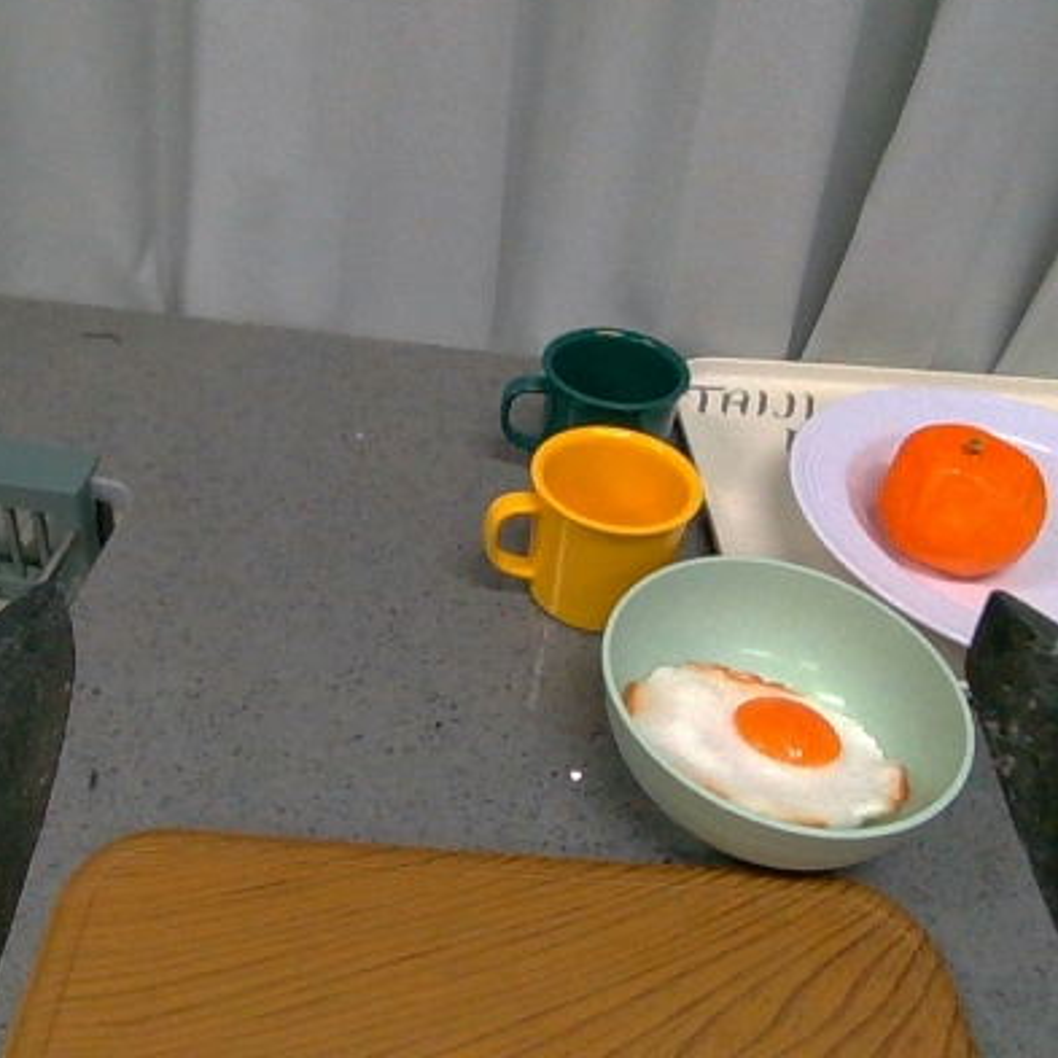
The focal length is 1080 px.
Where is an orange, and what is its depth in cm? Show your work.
Pixel: (962, 499)
Opposite edges: (931, 565), (995, 438)
Apparent span = √((995 - 931)² + (565 - 438)²) = 142 px
Physical span ≈ 7.1 cm
Distance = focal length · physical span / apparent span = 1080 · 7.1 / 142 = 54.0 cm
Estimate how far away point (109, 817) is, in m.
0.394
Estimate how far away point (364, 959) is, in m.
0.341
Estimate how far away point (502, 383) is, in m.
0.673
